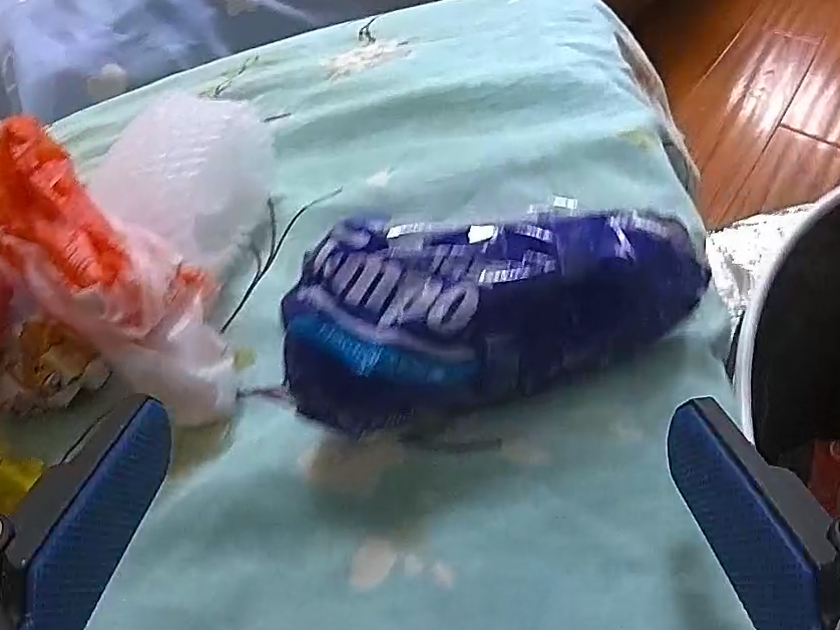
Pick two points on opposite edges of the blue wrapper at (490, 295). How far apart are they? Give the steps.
True size ~ 4.4 cm
Edge pixels: (476, 223), (512, 397)
Size in pixels = sqrt((512 - 476)**2 + (397 - 223)**2) = 178 px
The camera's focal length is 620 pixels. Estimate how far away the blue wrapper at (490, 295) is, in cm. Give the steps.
Depth = focal length * true size / size in pixels = 620 * 4.4 / 178 = 15.3 cm
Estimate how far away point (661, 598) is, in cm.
11.1
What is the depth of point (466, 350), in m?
0.142
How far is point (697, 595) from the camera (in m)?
0.108
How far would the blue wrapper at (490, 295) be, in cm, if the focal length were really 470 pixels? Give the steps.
Depth = focal length * true size / size in pixels = 470 * 4.4 / 178 = 11.6 cm
